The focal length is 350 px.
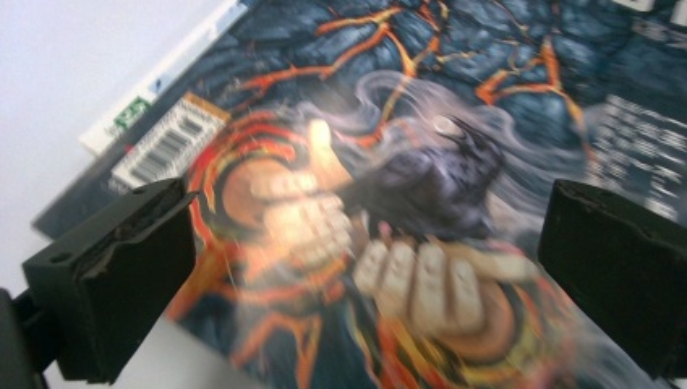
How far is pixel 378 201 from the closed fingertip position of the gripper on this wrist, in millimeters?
5

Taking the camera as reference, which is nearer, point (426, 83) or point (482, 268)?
point (482, 268)

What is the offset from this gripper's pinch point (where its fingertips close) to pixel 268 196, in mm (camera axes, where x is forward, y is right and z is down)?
(4, -34, -1)

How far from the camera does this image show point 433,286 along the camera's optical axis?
0.105 m

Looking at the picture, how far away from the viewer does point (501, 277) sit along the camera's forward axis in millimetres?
107

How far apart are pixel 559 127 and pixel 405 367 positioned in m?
0.103

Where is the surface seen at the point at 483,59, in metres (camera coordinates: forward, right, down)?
(0.143, 0.058, -0.055)

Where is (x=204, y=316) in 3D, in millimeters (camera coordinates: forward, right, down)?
(101, -40, 35)

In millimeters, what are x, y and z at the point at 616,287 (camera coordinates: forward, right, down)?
(69, 54, 18)

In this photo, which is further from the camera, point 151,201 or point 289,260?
point 289,260

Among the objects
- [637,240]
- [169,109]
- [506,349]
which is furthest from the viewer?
[169,109]

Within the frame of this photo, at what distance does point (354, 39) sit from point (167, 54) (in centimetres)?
9.4

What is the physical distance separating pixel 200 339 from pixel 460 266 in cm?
7.9

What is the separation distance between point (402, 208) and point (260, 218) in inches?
1.82

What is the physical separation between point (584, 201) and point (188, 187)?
0.112 meters

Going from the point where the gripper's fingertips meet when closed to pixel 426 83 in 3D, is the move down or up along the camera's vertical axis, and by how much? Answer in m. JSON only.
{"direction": "up", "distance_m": 0.045}

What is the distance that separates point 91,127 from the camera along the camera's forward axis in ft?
0.473

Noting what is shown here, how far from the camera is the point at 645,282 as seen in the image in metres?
0.063

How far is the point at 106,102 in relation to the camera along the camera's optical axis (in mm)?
158

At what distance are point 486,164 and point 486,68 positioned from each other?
1.75 inches

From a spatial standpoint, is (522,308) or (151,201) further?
(522,308)

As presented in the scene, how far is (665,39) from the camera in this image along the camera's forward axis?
151 mm

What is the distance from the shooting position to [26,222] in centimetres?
13.4

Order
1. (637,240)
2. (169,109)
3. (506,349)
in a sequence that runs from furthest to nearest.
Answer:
(169,109) > (506,349) > (637,240)

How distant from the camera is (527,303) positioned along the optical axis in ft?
0.342

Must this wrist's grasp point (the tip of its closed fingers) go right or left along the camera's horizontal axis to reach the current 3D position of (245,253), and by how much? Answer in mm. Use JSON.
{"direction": "left", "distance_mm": 40}

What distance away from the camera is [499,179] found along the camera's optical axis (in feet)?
0.398
